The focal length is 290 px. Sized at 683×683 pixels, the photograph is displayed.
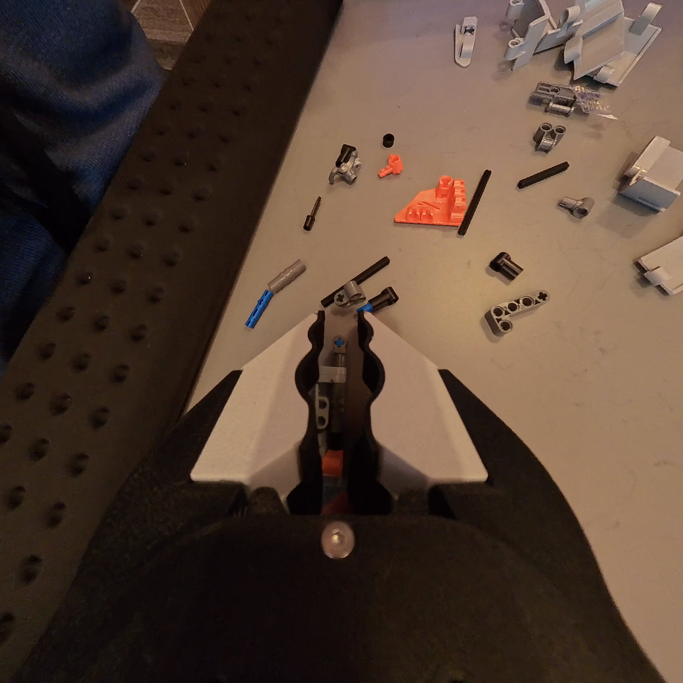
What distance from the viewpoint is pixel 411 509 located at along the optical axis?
5.7cm

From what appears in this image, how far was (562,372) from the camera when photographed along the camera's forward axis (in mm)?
145

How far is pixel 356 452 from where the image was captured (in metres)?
0.143

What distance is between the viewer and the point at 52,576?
12.1 cm

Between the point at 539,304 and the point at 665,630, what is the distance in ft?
0.467

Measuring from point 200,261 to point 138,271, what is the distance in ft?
0.113

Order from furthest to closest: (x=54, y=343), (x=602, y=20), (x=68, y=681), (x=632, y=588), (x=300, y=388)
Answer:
(x=602, y=20) > (x=54, y=343) > (x=632, y=588) > (x=300, y=388) > (x=68, y=681)

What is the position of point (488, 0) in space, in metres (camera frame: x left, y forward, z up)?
(-0.112, 0.219, 0.261)

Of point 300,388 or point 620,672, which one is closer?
point 620,672

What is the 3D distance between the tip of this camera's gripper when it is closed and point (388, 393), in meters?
0.075

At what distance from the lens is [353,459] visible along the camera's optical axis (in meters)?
0.143

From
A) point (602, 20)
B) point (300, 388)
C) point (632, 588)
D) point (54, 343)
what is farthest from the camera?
point (602, 20)

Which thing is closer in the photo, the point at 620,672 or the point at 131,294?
the point at 620,672

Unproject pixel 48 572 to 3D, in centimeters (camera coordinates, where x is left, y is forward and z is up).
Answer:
(12.5, 12.2, -9.8)

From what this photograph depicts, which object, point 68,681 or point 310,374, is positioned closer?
point 68,681

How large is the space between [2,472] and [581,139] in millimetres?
366

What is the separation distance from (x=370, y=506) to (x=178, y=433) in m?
0.102

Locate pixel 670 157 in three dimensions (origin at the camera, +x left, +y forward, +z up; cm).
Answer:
(-19.0, 16.6, 10.7)

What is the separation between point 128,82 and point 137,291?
0.156 metres

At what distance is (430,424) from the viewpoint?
7.5 cm

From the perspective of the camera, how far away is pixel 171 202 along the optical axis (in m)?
0.168

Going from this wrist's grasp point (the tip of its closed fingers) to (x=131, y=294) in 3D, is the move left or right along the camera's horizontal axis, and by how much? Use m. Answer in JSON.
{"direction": "left", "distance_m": 0.114}

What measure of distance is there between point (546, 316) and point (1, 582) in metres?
0.282

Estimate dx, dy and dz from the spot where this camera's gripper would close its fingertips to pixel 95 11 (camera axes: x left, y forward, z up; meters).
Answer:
(0.146, 0.017, 0.180)

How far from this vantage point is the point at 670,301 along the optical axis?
149 millimetres

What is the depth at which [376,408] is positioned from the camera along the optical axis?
0.263 feet

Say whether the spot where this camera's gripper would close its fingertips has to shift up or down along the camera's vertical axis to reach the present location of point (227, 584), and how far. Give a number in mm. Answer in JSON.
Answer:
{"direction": "down", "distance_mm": 52}
